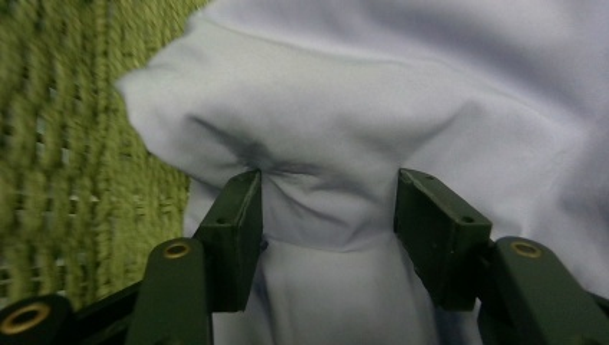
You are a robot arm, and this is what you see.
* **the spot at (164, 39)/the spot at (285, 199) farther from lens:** the spot at (164, 39)
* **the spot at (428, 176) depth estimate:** 95 millimetres
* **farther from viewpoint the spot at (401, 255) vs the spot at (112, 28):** the spot at (112, 28)
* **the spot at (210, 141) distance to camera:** 99 millimetres
